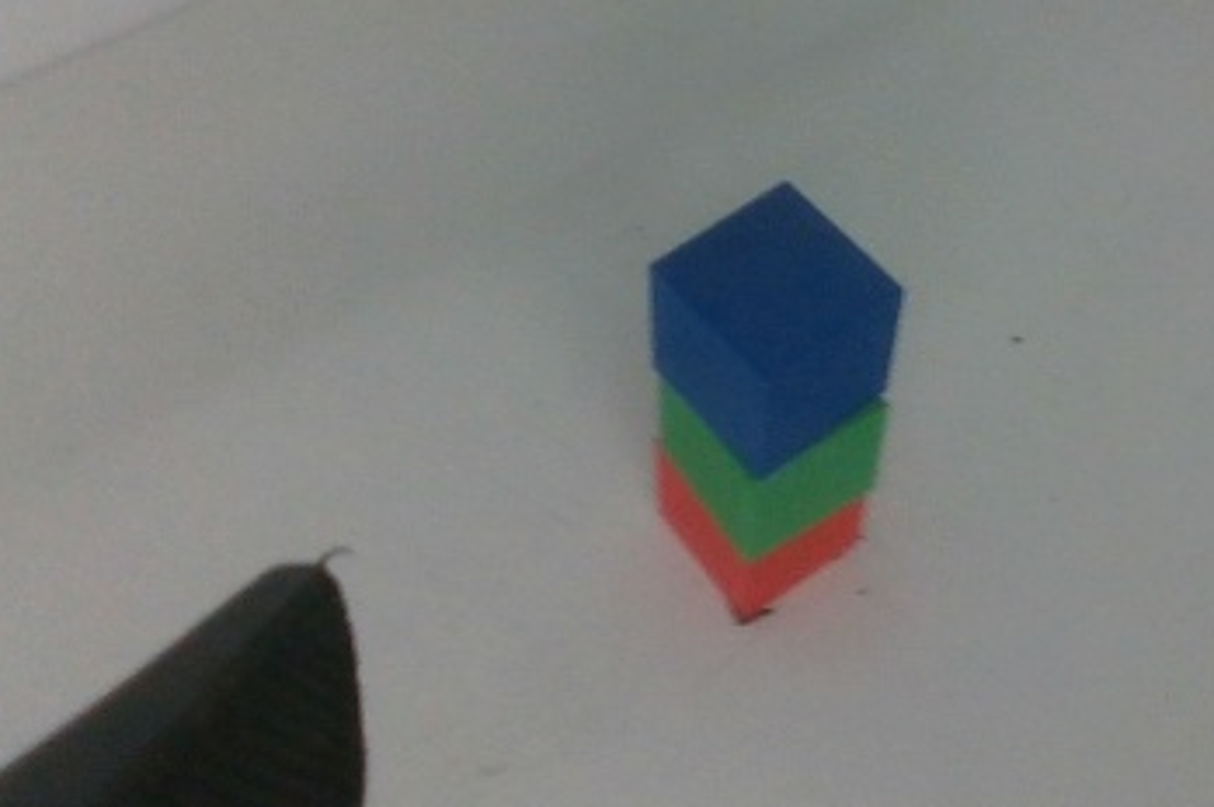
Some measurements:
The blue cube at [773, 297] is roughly 6.6 cm across.
